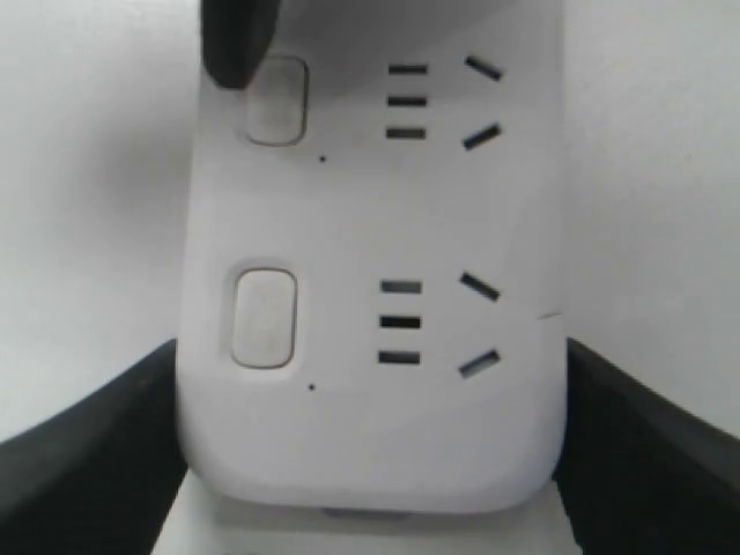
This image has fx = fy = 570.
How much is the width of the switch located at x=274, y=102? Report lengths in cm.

~1.2cm

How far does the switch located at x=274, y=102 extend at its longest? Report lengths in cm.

~1.7cm

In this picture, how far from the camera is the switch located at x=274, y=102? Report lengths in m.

~0.106m

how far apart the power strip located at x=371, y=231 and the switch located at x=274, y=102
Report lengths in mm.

~30mm

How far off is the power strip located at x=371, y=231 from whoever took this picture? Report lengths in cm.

~10.0cm

